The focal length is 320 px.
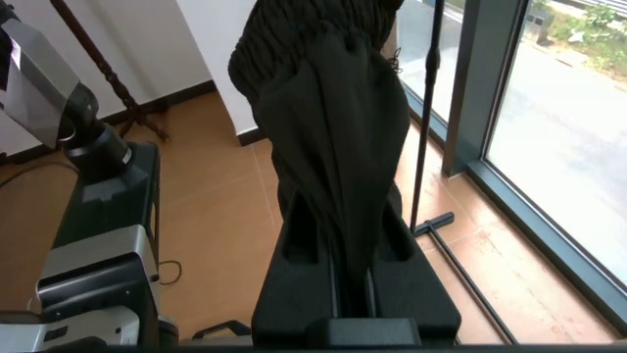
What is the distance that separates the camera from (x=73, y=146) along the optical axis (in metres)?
0.49

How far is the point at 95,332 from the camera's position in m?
0.38

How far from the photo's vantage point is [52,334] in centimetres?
38.3
